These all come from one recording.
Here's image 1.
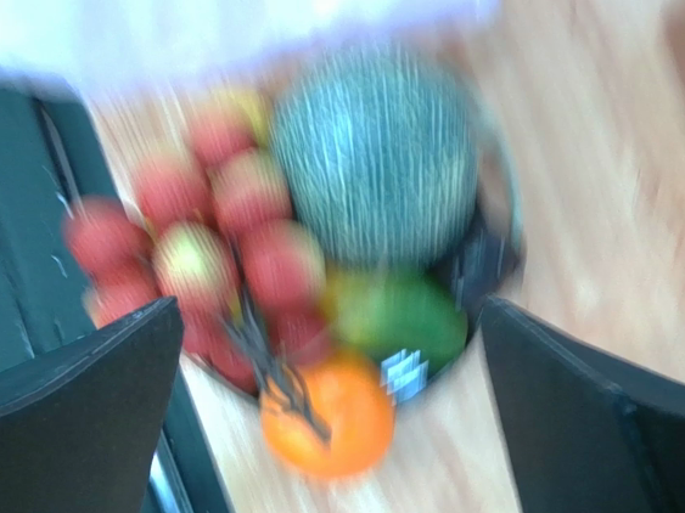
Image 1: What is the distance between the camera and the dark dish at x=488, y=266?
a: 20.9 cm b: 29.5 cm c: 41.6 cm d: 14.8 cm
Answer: b
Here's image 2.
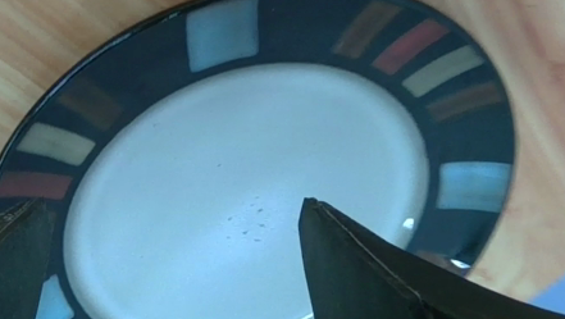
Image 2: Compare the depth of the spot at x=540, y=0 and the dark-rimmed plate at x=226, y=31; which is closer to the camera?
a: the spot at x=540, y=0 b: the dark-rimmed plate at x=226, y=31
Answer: b
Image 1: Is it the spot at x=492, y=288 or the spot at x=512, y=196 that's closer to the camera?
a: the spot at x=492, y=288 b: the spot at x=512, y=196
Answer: a
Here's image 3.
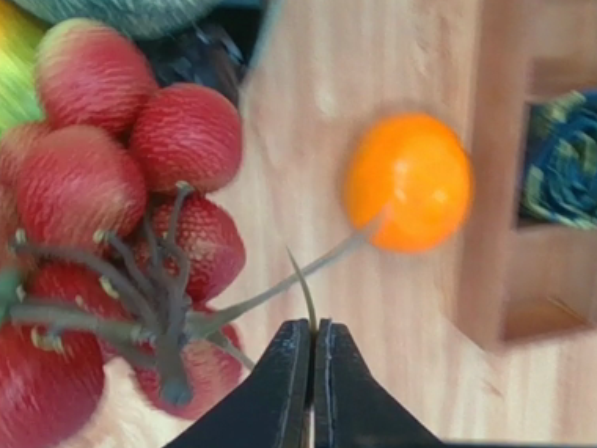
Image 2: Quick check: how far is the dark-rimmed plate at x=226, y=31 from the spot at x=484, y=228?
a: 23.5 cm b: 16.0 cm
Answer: b
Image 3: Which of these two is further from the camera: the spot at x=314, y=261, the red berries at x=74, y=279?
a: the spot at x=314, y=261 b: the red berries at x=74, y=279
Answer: a
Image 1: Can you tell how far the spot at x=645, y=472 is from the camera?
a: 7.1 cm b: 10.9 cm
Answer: a
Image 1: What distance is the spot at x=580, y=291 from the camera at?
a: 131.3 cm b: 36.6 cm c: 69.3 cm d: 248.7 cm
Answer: b
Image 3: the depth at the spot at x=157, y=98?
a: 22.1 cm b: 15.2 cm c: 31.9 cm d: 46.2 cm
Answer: a
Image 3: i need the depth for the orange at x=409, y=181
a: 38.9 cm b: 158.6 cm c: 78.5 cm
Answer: a
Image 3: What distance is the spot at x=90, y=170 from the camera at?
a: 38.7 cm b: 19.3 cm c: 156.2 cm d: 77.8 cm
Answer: b
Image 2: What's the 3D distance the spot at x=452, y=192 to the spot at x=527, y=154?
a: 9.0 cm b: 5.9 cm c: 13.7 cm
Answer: b
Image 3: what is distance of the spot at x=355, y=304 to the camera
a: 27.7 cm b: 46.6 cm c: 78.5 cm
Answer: b
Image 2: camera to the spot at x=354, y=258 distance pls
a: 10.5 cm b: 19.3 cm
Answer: a
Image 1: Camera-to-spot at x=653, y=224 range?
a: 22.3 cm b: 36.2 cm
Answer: b
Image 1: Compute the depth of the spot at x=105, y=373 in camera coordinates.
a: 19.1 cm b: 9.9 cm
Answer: b
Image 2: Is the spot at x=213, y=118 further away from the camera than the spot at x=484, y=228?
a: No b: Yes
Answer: a
